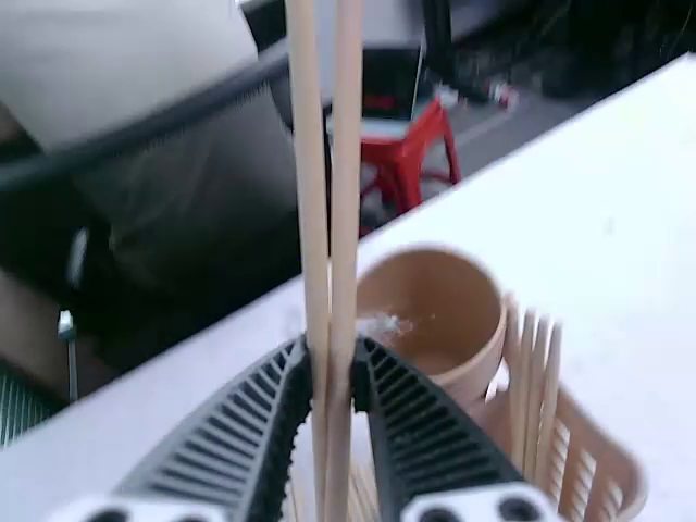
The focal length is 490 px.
[request] Say how much deeper pixel x=445, y=88 sits than pixel x=352, y=249. Measure in centimetres.
[reply] I'd say 215.6 cm.
[request] Estimate how far from the lens pixel x=191, y=249 is. Measure in centimetres.
[reply] The camera is 68.0 cm from pixel x=191, y=249.
[request] So how far away from us is pixel x=361, y=264 in this picture in centimetres?
[reply] The camera is 52.8 cm from pixel x=361, y=264.
[request] how far away is pixel x=122, y=462 from the camera in this shot
Measure in centimetres.
[reply] Looks like 43.1 cm.
[request] Compare pixel x=495, y=42 with pixel x=417, y=337: which one is closer to the camera?
[reply] I'd say pixel x=417, y=337.
